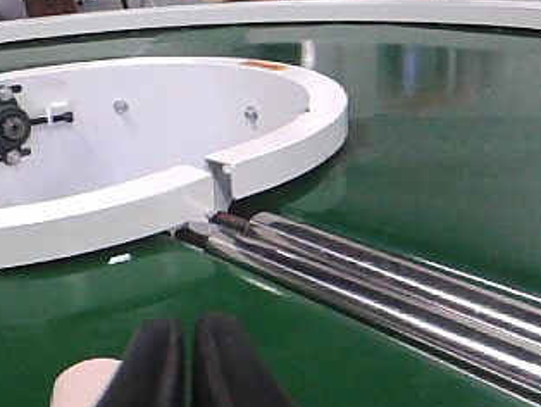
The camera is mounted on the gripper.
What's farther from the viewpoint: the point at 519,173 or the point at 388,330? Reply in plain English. Of the point at 519,173 and the point at 388,330, the one with the larger depth is the point at 519,173.
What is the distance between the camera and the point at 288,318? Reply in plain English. The camera sees the point at 288,318 at a depth of 53.2 cm.
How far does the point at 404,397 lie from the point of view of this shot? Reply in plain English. Along the camera's viewing axis, the point at 404,397 is 45.0 cm out.
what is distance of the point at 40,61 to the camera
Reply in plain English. From the viewpoint of this photo, the point at 40,61 is 146.0 cm away.
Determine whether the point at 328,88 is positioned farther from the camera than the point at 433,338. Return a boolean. true
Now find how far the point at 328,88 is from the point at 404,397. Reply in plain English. The segment joining the point at 404,397 and the point at 328,88 has a length of 51.6 cm.
